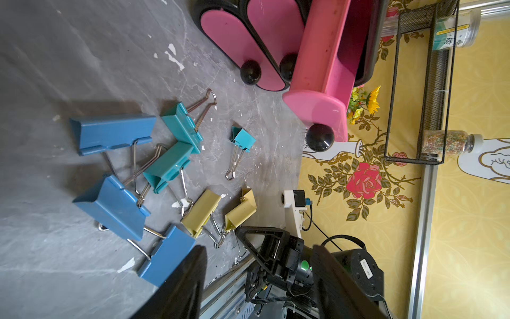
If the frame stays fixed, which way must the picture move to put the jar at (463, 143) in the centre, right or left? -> Left
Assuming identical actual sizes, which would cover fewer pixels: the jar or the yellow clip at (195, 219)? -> The jar
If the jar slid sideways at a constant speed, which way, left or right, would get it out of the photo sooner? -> Right
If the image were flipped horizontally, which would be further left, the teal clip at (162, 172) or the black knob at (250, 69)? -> The black knob
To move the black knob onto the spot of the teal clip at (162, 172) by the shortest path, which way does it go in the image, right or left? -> Left
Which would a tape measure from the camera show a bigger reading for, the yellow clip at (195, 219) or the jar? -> The jar
